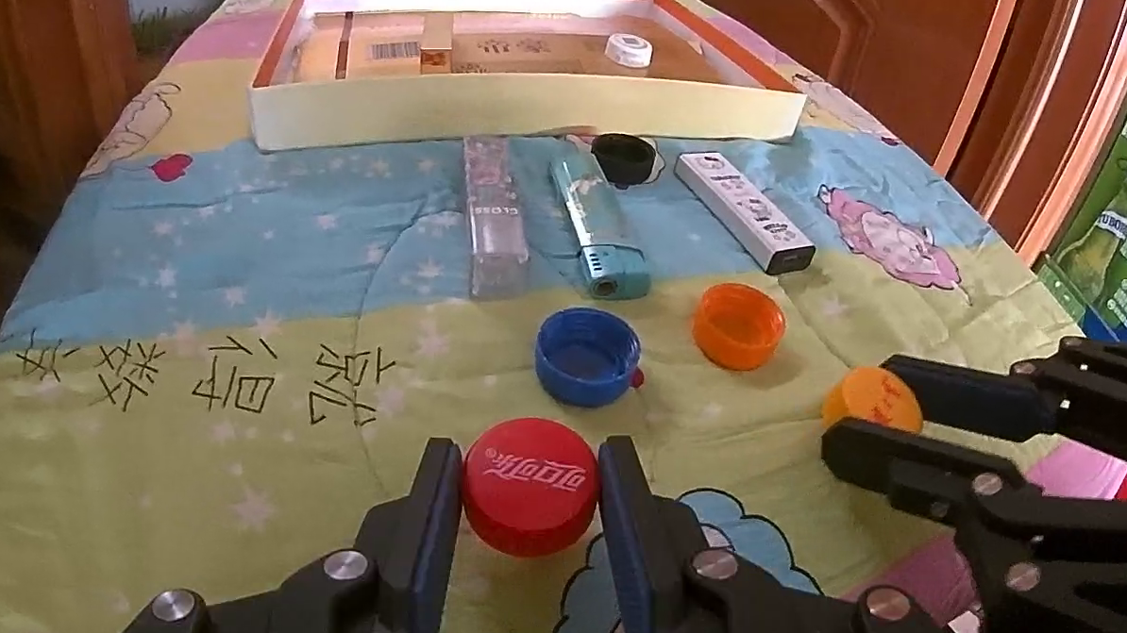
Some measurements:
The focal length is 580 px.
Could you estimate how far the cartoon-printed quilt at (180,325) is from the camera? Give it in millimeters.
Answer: 164 millimeters.
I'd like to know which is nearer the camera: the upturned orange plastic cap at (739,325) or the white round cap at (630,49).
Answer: The upturned orange plastic cap.
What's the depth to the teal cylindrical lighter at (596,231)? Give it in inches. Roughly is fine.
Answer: 8 inches.
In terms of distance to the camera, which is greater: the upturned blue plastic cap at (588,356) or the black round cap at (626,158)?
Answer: The black round cap.
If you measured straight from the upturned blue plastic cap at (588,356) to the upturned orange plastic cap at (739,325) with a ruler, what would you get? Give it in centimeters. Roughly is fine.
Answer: 6 centimeters.
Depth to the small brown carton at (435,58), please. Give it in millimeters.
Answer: 309 millimeters.
